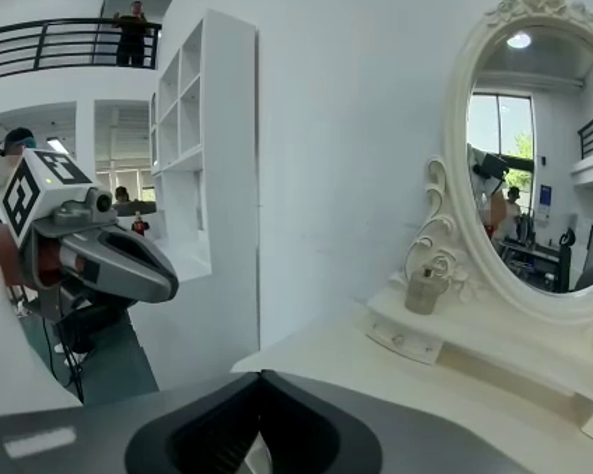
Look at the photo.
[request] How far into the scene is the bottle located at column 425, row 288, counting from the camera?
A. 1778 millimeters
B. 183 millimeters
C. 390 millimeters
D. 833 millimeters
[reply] C
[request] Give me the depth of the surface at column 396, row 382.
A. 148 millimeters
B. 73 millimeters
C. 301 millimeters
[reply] C
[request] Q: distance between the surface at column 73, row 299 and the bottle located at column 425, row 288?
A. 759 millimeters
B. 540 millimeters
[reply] B
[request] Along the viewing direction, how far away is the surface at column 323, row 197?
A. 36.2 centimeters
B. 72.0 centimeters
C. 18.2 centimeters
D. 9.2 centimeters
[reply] B
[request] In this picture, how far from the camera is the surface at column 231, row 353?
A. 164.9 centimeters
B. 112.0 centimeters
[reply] B
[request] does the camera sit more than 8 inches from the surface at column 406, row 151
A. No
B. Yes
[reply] B
